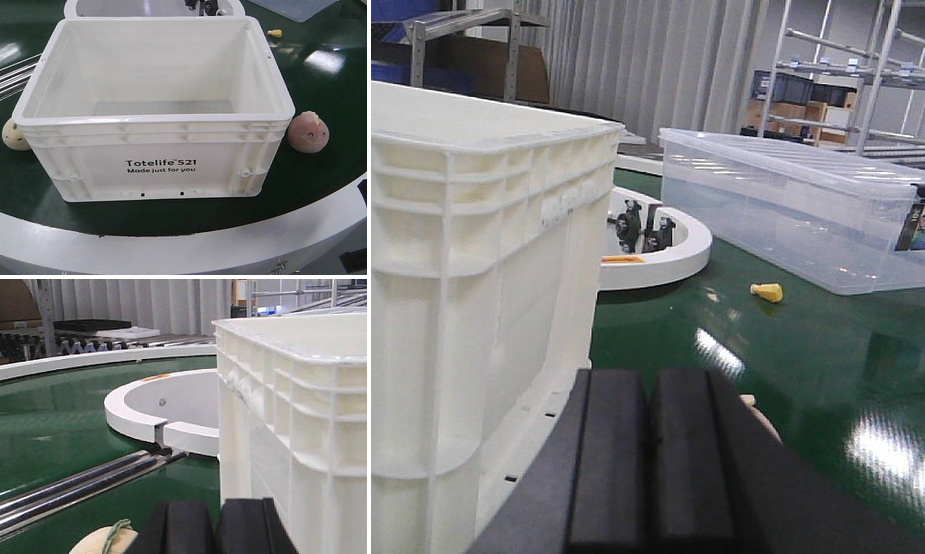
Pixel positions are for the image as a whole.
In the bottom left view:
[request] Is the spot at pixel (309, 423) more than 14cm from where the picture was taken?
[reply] Yes
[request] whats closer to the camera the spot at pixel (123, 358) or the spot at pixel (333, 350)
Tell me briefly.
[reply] The spot at pixel (333, 350), it seems.
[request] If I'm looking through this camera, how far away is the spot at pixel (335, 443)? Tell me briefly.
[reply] Estimated at 19.7cm.
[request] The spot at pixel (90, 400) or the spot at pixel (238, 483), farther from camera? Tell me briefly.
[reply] The spot at pixel (90, 400) is the farther one.
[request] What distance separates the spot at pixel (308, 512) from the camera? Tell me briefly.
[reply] Somewhere near 21.5cm.
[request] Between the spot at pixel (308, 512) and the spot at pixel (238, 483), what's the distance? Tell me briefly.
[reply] roughly 20.3cm
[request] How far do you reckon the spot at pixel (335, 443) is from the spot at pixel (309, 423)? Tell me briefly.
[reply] Straight line: 1.4cm.
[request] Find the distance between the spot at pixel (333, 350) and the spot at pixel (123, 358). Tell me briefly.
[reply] Roughly 126.1cm.
